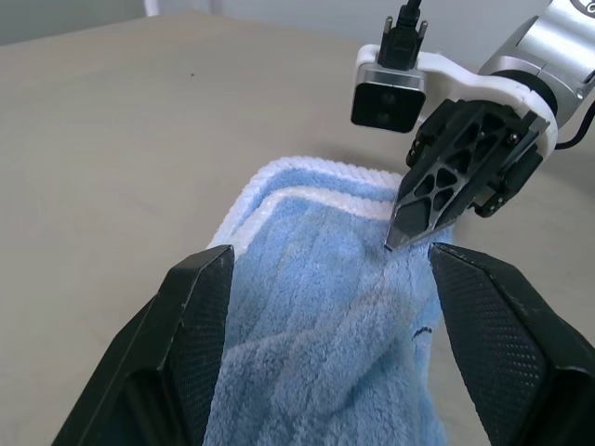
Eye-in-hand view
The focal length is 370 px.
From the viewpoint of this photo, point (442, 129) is 17.6 cm away.
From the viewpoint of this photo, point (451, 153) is 15.8 cm away.
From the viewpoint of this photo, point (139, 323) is 6.6 cm away.
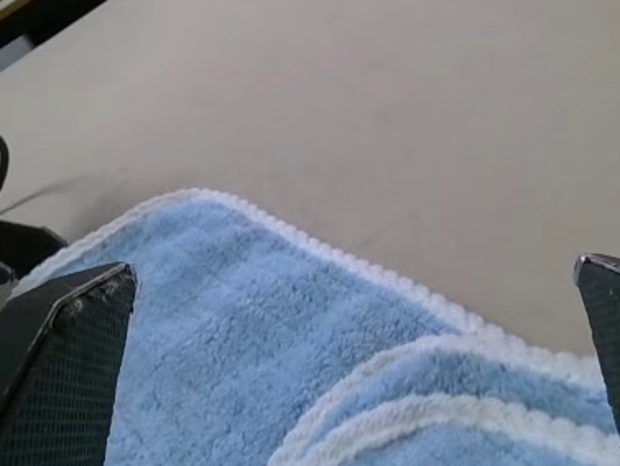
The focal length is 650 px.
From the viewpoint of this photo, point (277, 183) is 27.8 cm away.
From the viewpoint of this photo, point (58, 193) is 37.9 cm away.
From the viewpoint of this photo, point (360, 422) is 16.3 cm away.
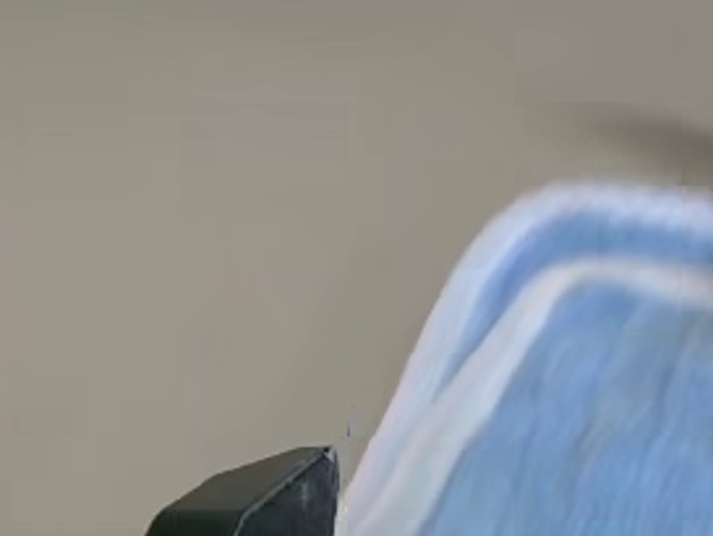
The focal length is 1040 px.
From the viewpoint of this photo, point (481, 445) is 18.1 cm away.
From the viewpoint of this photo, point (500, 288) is 21.0 cm away.
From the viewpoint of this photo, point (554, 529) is 16.5 cm away.
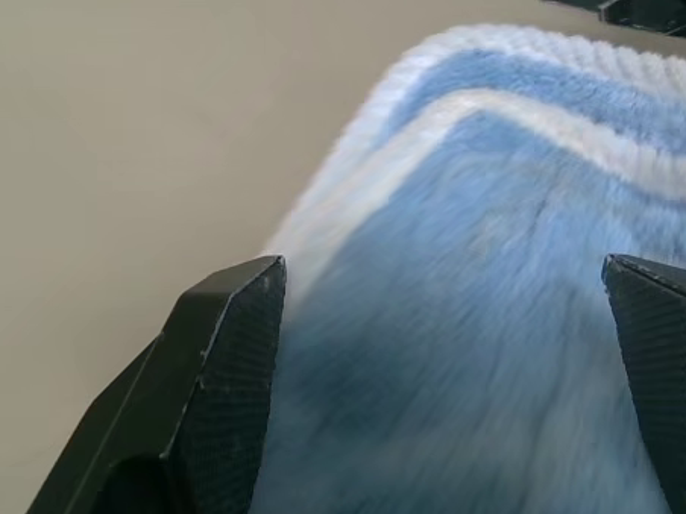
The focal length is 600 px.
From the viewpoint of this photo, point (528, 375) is 9.7 cm away.
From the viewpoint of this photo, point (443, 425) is 9.3 cm away.
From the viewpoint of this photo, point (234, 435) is 7.5 cm away.
